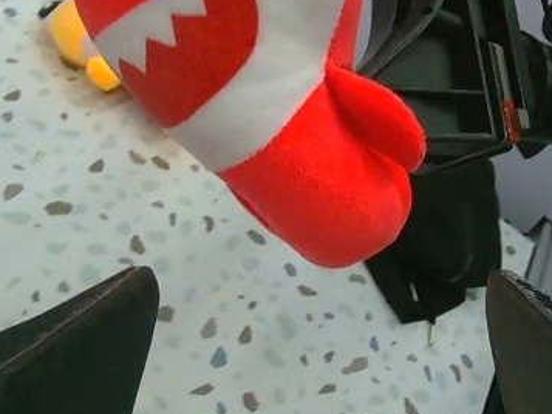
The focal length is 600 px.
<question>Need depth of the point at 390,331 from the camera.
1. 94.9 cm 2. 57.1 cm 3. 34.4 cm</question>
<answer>2</answer>
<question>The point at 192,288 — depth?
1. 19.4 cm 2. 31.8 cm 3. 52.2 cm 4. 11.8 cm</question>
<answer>3</answer>
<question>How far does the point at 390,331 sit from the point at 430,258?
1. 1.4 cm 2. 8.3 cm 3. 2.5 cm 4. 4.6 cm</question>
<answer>2</answer>
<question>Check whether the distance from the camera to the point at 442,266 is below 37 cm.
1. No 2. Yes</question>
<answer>1</answer>
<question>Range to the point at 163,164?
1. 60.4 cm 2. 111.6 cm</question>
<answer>1</answer>
